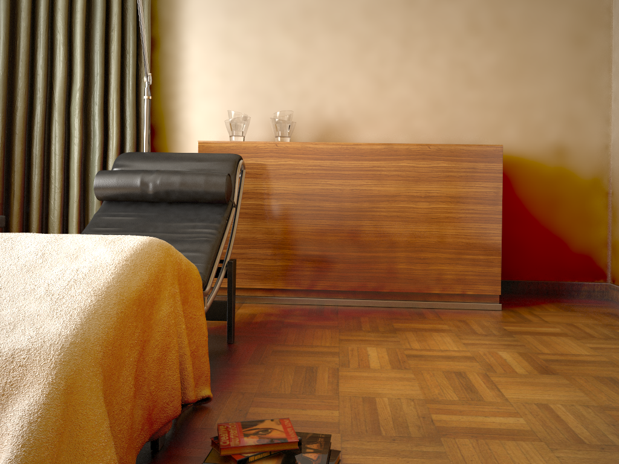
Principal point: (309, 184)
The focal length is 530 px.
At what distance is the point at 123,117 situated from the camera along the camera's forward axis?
314 cm

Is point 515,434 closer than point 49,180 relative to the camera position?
Yes

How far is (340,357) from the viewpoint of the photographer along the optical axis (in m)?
2.03

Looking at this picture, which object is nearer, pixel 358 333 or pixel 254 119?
pixel 358 333

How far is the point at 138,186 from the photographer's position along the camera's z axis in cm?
221

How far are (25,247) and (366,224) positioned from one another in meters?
1.95

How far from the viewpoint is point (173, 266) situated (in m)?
1.37

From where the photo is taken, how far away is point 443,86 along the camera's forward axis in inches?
132

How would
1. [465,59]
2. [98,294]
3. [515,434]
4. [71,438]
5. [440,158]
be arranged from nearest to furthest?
[71,438] < [98,294] < [515,434] < [440,158] < [465,59]

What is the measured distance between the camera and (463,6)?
334 cm

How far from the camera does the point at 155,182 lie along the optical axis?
2.20 m

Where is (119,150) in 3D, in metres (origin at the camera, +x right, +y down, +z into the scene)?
(-1.10, -0.19, 3.10)

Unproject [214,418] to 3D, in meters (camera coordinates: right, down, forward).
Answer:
(-0.26, 0.65, 1.47)

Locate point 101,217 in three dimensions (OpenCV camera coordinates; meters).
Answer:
(-0.86, 0.14, 2.19)

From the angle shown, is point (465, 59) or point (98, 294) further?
point (465, 59)

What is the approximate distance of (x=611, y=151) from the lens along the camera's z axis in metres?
3.29

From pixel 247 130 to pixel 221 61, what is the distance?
1.57 feet

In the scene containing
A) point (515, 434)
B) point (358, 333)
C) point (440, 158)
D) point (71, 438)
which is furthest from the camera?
point (440, 158)

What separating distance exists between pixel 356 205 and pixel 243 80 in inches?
44.8

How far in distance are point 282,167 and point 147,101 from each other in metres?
0.78

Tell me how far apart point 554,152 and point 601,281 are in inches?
33.3

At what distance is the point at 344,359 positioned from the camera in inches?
79.2

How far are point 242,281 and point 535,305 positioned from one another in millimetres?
1663
